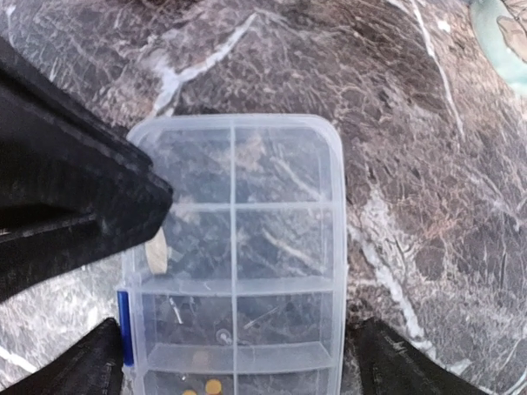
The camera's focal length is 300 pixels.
Report the horizontal and vertical correction that brings the gripper in line with the container near (243, 312).
right 0.1 cm / up 0.7 cm

In this picture, how far from the camera is the container near (243, 312)?
roughly 9.6 cm

